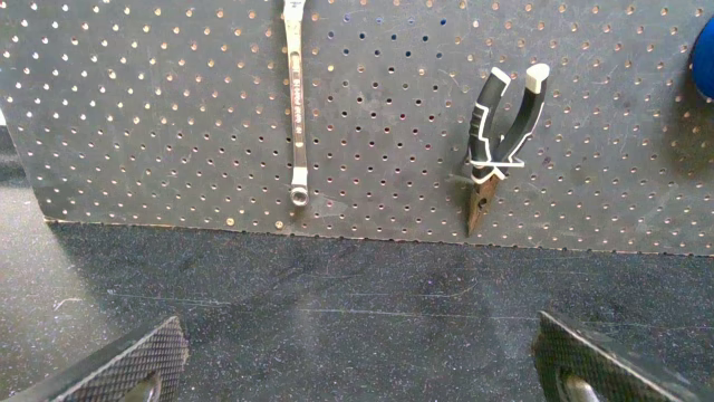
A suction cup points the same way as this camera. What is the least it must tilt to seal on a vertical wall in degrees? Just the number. 30
